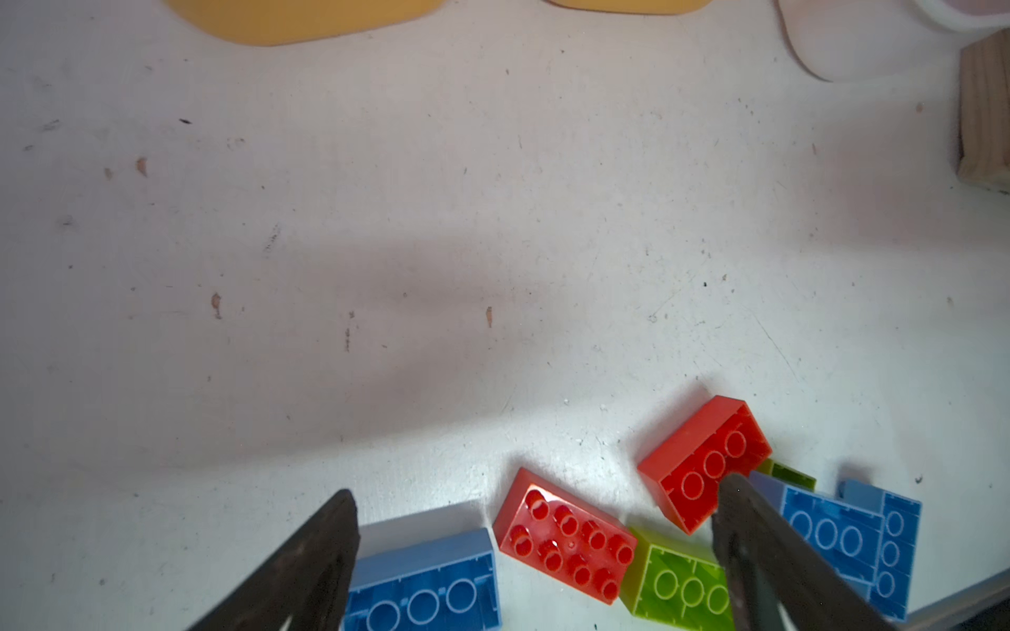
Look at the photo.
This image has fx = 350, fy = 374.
For the blue brick seen at x=426, y=586 to get to the green brick seen at x=675, y=592, it must be dragged across the image to the right.
camera-frame move from the green brick seen at x=675, y=592 to the glossy red rectangular plastic brick seen at x=552, y=531: 2.5 inches to the left, 1.4 inches up and 0.4 inches back
